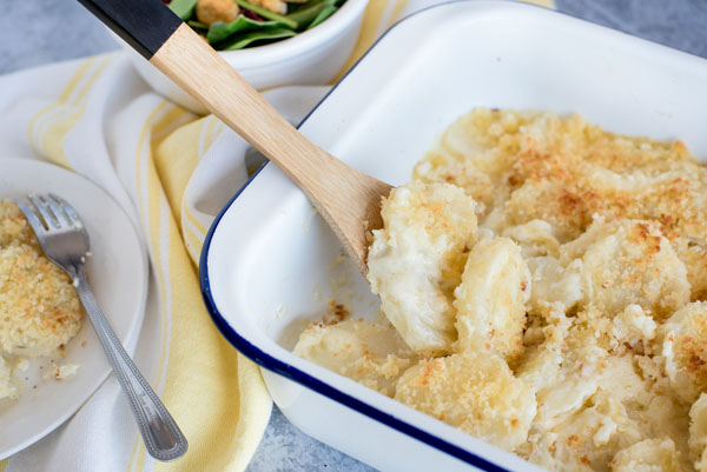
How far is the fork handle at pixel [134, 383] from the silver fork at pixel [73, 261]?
About 104 mm

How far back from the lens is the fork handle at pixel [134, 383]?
About 616 mm

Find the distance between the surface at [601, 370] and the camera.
About 583 mm

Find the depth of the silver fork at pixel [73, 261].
About 682 mm

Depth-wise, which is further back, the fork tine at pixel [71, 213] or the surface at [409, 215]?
The fork tine at pixel [71, 213]

